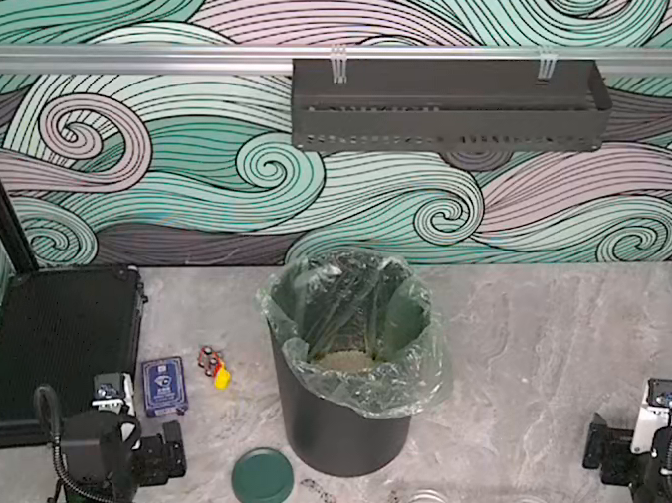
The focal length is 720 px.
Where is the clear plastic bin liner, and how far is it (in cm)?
(360, 332), 100.9 cm
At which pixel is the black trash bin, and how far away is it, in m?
(328, 434), 0.960 m
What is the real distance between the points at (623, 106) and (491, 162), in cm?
20.2
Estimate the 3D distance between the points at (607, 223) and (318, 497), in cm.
67.7
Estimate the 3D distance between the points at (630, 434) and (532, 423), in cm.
20.5
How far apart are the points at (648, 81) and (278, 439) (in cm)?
72.6
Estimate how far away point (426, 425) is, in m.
1.038
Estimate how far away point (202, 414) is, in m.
1.055
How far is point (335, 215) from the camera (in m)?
1.192
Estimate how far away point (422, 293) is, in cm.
86.0
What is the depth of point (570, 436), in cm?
102.6
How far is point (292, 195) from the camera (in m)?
1.168
